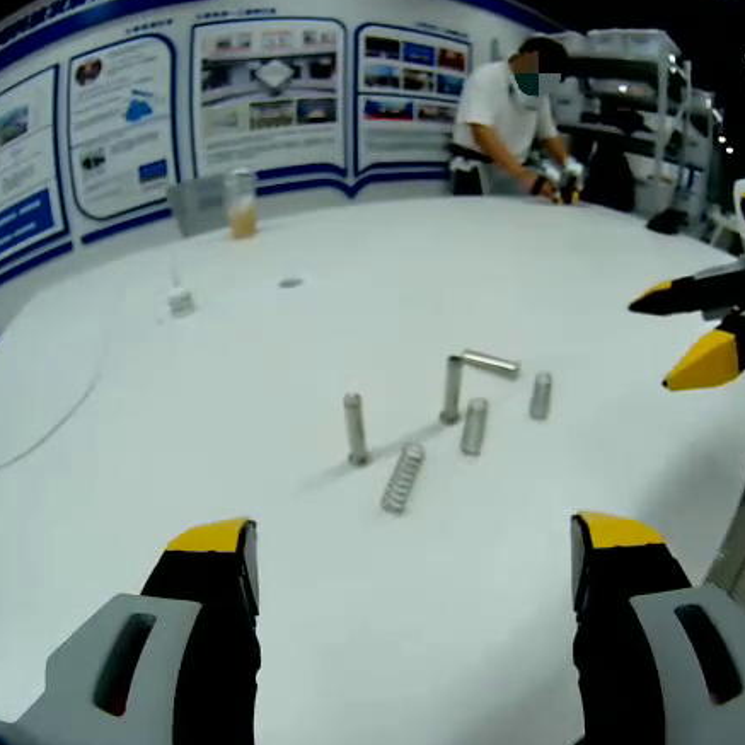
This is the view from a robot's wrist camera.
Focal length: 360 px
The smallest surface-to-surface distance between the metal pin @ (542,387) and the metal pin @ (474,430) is 4.2 cm.
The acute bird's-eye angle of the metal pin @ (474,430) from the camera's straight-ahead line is 22 degrees.
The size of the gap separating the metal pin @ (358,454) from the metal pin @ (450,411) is 6.9 cm.
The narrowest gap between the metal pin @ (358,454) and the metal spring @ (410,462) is 1.8 cm.
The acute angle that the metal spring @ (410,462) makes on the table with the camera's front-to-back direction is 25 degrees.
